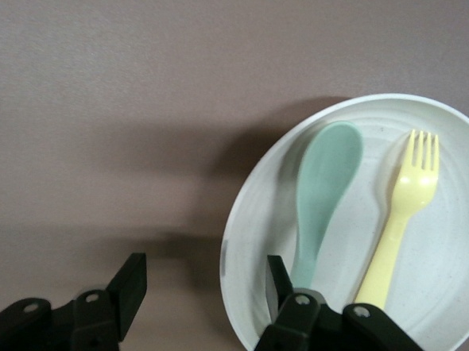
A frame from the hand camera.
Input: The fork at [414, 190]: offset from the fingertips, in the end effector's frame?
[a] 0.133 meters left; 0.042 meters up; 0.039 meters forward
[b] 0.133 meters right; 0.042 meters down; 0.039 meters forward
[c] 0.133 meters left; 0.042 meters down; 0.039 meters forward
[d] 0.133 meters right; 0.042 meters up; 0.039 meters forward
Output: d
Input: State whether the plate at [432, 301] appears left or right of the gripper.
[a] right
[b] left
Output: a
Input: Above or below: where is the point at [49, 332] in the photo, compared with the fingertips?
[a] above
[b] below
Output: b
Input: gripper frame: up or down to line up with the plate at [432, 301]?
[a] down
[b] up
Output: a
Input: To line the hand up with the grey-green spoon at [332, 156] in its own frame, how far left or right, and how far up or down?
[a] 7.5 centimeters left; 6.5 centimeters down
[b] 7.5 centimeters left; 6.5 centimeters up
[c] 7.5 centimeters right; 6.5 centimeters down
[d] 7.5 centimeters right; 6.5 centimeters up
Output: d
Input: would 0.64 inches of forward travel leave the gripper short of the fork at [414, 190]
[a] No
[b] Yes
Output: b
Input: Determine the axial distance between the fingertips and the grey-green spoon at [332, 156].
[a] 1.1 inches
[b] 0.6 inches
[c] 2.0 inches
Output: a
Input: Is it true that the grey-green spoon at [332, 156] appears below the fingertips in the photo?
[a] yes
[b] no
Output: b
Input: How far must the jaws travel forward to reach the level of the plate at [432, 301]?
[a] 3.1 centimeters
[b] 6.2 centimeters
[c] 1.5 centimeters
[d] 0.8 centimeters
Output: b
